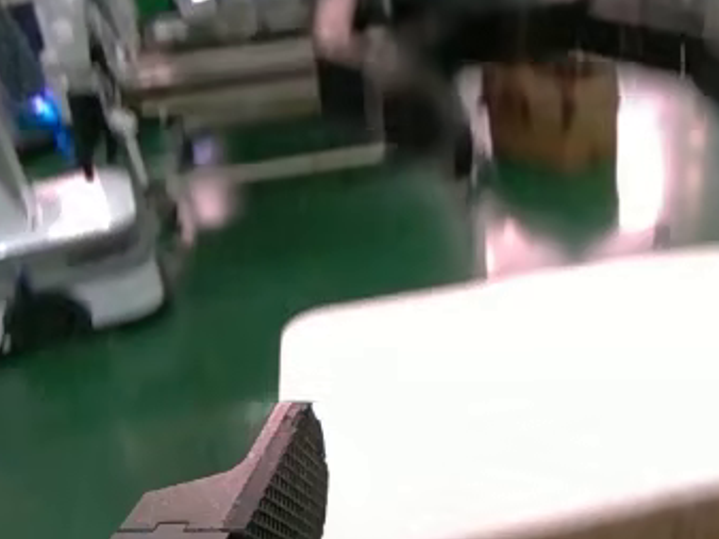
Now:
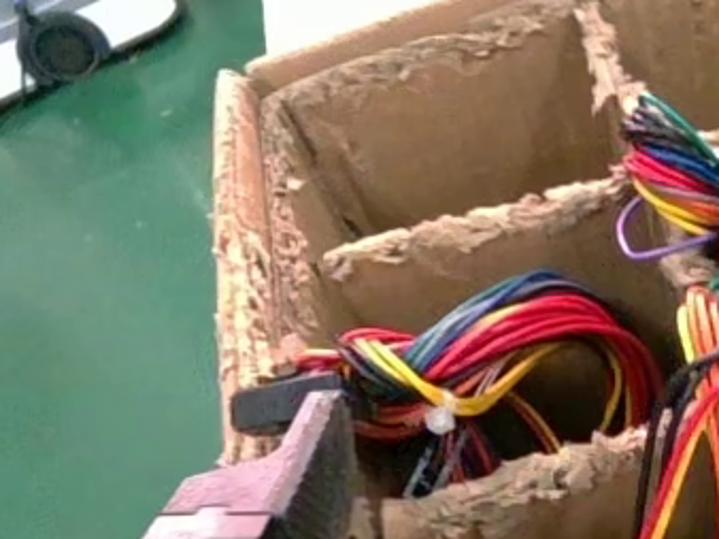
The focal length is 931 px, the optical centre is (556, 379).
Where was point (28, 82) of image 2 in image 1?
[5, 344]
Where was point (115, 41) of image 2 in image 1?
[98, 319]
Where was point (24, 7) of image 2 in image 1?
[23, 277]
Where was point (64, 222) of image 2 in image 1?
[5, 483]
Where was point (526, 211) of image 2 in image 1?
out of view
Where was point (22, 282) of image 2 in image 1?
out of view
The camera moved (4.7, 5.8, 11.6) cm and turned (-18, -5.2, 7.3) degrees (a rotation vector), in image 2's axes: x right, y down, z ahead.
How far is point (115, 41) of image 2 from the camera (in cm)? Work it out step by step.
In image 1: (98, 319)
Lens distortion: small
With the camera's turn undone = (98, 319) rotated by (18, 5.2, -7.3) degrees = (152, 76)
Shift in x = 152 - 115 = 37 px
Pixels from centre = 152 - 556 = -404 px
Depth = (focal length * move right - pixels from centre * move ahead) / shift = (931 * 4.7 - (-404) * 11.6) / 37 = (4375.7 - (-4686.4)) / 37 = 9062.1 / 37 = 244.9 cm
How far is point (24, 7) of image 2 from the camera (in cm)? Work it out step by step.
In image 1: (23, 277)
Lens distortion: small
With the camera's turn undone = (23, 277) rotated by (18, 5.2, -7.3) degrees = (68, 42)
Shift in x = 68 - 24 = 44 px
Pixels from centre = 68 - 556 = -488 px
Depth = (focal length * move right - pixels from centre * move ahead) / shift = (931 * 4.7 - (-488) * 11.6) / 44 = (4375.7 - (-5660.8)) / 44 = 10036.5 / 44 = 228.1 cm
